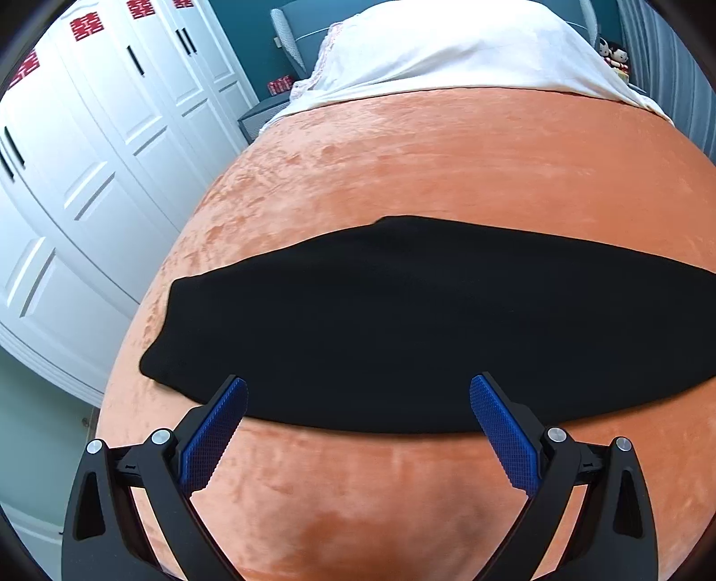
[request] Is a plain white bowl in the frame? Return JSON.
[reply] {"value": false}
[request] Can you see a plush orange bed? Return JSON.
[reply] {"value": true}
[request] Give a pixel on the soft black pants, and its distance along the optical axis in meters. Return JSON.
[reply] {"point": [402, 322], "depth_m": 0.23}
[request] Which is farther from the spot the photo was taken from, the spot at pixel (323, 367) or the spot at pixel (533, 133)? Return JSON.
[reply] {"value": "spot at pixel (533, 133)"}
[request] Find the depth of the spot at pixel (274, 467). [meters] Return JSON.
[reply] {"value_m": 0.20}
